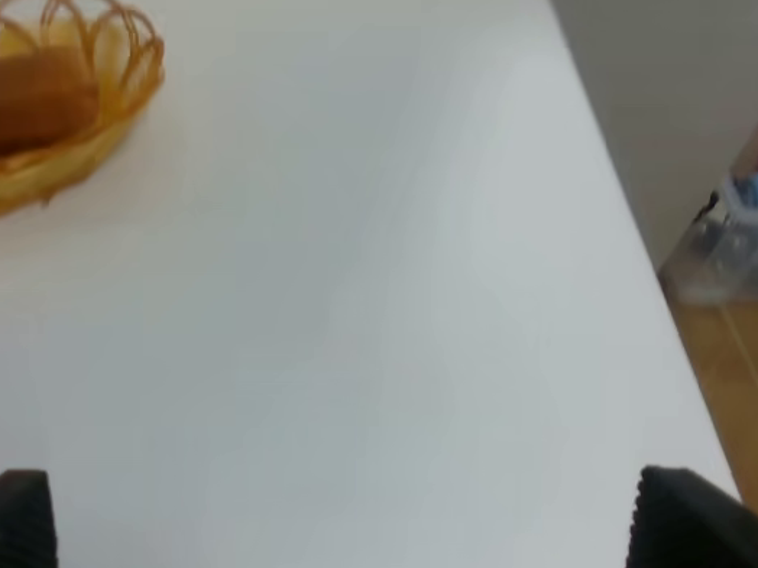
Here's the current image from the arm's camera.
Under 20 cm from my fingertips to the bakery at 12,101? No.
